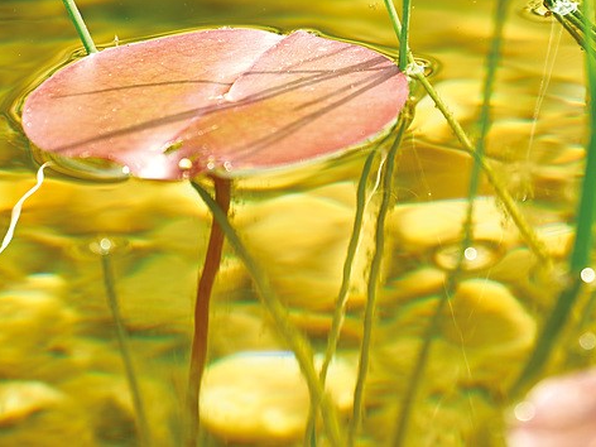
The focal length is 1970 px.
(1) distance camera the submerged stem at (202, 306)
[centimetres] Just the number.
Solution: 60.1
